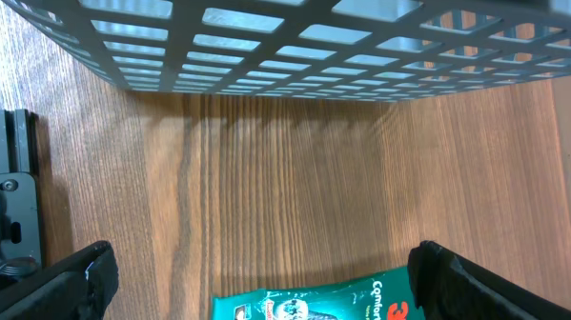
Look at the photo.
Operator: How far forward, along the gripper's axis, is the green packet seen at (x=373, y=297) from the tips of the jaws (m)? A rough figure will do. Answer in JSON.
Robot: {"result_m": 0.17}
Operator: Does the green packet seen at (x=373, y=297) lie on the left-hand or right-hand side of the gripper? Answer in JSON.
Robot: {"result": "right"}
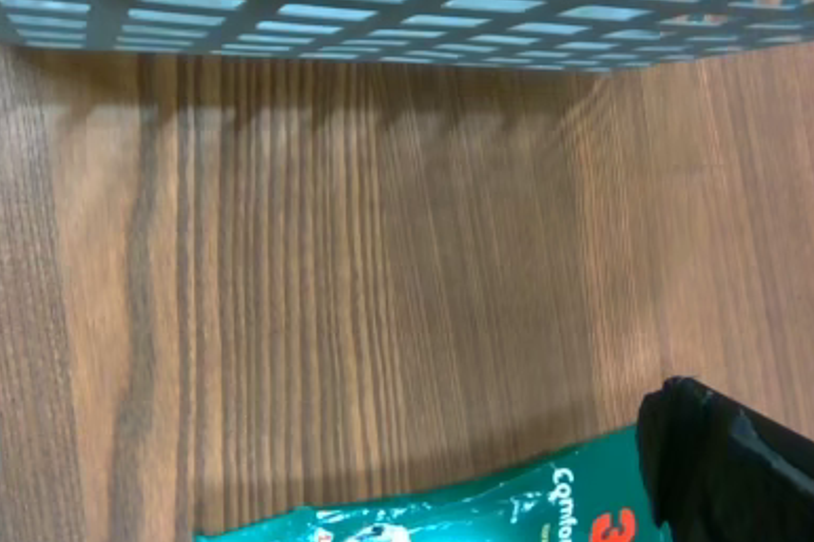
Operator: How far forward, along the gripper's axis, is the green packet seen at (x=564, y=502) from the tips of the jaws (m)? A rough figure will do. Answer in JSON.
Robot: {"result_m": 0.17}
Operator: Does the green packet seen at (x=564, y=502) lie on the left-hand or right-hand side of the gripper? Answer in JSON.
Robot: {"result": "right"}
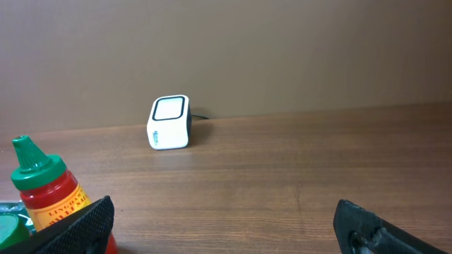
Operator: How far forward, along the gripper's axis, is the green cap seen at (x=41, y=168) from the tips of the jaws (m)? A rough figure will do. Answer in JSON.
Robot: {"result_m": 0.10}
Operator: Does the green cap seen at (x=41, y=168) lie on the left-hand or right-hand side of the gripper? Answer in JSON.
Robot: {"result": "left"}
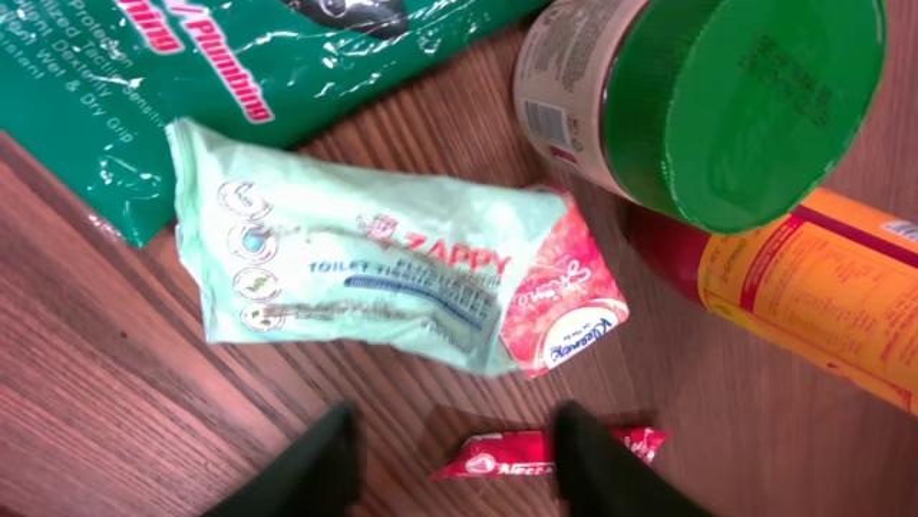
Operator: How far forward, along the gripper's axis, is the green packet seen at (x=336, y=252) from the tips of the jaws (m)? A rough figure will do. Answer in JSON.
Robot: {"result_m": 0.06}
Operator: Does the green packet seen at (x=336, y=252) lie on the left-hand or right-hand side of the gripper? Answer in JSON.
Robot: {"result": "left"}
